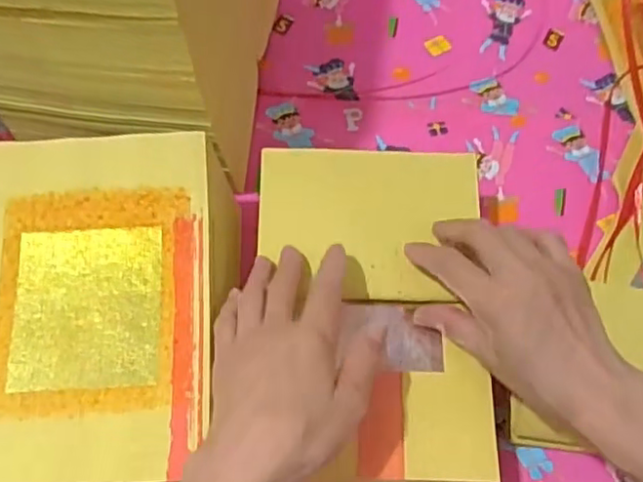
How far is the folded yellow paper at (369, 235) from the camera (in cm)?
43.8
